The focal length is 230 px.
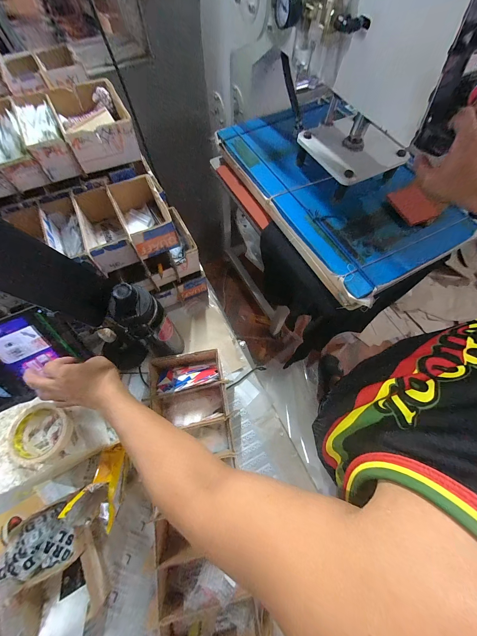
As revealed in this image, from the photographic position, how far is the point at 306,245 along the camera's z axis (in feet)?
1.667

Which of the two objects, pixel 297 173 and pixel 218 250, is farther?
pixel 218 250

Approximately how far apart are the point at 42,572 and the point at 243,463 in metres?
0.381

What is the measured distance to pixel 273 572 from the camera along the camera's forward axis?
0.523 ft

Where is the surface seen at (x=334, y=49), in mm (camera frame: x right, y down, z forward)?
(156, -437, 375)

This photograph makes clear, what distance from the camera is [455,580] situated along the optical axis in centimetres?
10.4

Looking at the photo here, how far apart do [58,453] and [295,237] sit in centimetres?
62.0

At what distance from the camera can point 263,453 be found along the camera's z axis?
0.506 m

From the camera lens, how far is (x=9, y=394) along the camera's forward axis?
0.429 m

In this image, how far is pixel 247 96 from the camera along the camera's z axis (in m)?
0.712

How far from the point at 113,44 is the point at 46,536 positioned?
1.210 meters

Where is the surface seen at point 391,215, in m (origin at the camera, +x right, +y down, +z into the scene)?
(0.344, -0.230, 0.521)

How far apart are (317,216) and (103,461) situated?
0.667 m

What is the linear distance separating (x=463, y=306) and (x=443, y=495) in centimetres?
183.0

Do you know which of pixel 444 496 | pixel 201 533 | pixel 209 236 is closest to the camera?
pixel 444 496

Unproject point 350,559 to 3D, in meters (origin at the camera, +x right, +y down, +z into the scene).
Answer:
(0.064, 0.137, 0.131)

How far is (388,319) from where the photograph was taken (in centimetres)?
146.0

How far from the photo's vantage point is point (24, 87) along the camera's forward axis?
0.489 m

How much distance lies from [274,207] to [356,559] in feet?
1.906

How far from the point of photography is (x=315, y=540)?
0.504ft

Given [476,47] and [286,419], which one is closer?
[476,47]

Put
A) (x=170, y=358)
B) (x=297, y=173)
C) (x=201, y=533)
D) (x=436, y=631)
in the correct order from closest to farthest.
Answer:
(x=436, y=631) → (x=201, y=533) → (x=170, y=358) → (x=297, y=173)

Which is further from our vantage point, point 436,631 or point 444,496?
point 444,496
